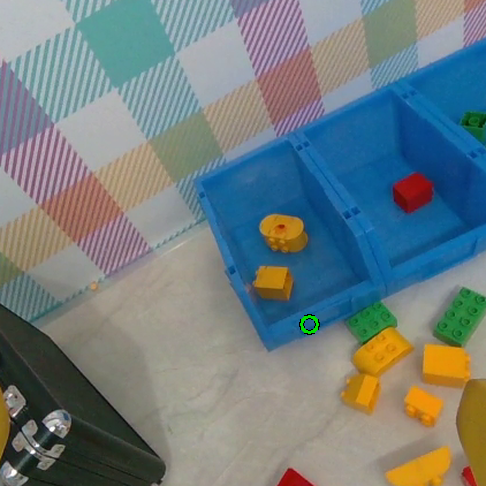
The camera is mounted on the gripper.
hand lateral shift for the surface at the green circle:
9.4 cm right.
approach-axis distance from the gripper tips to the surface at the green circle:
35.5 cm.
